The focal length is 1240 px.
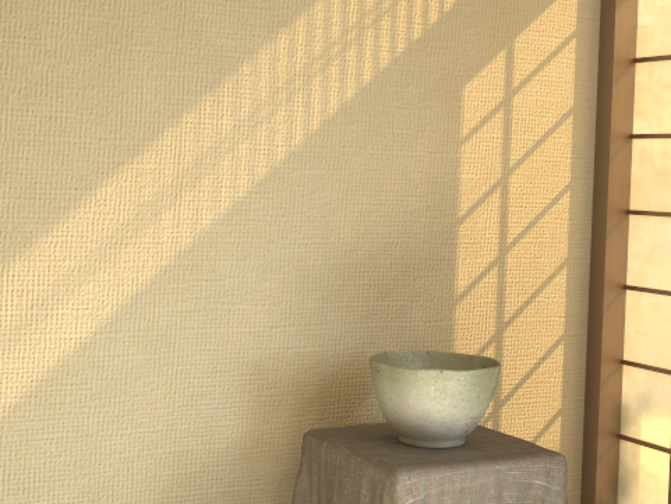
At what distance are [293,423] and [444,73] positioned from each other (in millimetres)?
1164

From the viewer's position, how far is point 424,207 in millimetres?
3814

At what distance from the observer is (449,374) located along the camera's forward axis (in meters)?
3.21

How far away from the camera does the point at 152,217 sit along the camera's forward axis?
3.40m

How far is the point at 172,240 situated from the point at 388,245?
2.28 ft

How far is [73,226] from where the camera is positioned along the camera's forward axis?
10.8 ft

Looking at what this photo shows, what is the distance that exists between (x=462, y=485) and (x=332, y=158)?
3.47ft

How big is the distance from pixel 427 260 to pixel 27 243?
1.24 m

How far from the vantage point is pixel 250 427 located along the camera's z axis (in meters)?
3.59

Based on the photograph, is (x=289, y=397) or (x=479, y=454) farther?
(x=289, y=397)

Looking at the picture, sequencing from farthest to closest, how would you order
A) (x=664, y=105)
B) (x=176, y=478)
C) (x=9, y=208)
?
1. (x=664, y=105)
2. (x=176, y=478)
3. (x=9, y=208)

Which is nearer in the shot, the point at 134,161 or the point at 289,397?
the point at 134,161

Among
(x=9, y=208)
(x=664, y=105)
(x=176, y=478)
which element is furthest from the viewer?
(x=664, y=105)

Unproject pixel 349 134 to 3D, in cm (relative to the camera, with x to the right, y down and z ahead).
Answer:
(4, -35, 367)

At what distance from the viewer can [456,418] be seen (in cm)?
326

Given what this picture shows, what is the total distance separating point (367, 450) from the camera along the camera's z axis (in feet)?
10.7

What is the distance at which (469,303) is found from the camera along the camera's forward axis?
154 inches

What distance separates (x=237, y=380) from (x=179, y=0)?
3.55 ft

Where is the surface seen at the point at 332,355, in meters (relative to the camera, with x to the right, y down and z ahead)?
(-0.01, 0.31, 3.70)

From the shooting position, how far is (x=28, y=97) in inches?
127

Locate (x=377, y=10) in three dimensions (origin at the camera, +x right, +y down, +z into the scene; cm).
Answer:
(13, -72, 369)

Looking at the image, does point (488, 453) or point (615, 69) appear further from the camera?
point (615, 69)

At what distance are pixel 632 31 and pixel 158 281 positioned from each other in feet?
5.87
